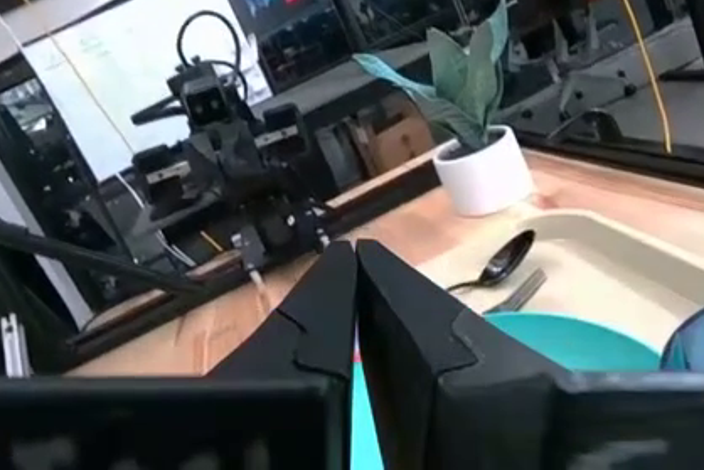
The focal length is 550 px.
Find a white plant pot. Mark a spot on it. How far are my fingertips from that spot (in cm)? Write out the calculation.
Where the fingertips would meet: at (362, 259), depth ≈ 10.9 cm
White plant pot: at (485, 177), depth ≈ 60.5 cm
Forward = object depth - fingertip depth = 60.5 - 10.9 = 49.6 cm
Right of the fingertips ≈ 18.5 cm
Down from the fingertips ≈ -0.6 cm
Distance = √(forward² + right² + down²) = √(49.6² + 18.5² + (-0.6)²) = 52.9 cm
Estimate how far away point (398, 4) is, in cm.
353.4
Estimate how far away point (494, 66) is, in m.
0.585
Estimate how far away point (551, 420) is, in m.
0.037
